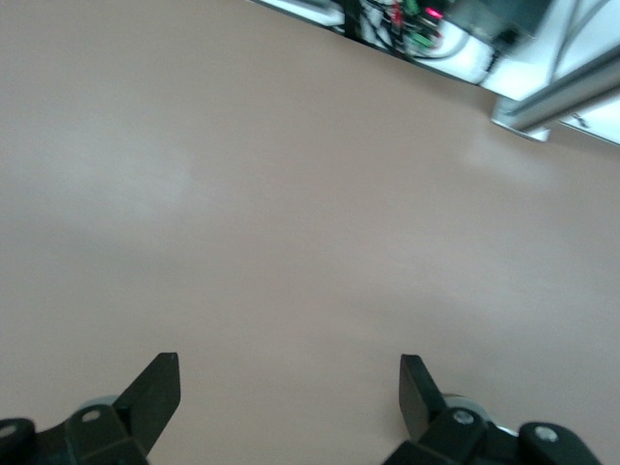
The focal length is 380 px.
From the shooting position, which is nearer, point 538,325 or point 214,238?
point 214,238

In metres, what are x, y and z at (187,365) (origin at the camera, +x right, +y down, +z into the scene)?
(-0.166, 0.170, 0.494)

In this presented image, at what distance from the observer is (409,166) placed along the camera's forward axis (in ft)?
1.71

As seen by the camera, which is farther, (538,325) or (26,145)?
(538,325)

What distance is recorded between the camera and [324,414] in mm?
507

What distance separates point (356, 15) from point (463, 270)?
378 mm

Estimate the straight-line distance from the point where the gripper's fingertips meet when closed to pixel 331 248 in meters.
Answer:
0.35

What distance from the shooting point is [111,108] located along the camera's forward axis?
1.605ft

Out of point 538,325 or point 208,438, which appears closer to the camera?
point 208,438

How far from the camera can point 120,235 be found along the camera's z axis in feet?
1.60

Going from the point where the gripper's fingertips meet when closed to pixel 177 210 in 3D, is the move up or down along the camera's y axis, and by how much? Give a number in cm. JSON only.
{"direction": "up", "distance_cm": 9.7}

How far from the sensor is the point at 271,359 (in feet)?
1.65

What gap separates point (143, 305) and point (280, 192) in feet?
0.77

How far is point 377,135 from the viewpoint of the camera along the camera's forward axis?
51.7 cm

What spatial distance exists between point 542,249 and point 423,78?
295 mm

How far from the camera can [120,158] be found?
489 millimetres

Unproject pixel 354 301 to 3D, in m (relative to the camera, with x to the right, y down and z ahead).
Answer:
(0.056, 0.089, 0.512)

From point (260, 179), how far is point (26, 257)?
316mm

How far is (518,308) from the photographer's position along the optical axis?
1.740 feet

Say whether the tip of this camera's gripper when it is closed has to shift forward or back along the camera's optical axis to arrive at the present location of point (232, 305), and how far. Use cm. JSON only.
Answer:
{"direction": "forward", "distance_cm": 33.5}

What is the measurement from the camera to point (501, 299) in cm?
52.9

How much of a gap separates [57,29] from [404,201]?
51.1 centimetres

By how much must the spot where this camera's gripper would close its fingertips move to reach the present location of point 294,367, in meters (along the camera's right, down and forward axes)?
(-0.014, 0.114, 0.340)

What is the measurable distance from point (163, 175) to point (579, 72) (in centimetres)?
48.8

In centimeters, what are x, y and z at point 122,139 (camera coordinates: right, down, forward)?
(-25.0, -12.7, 49.0)
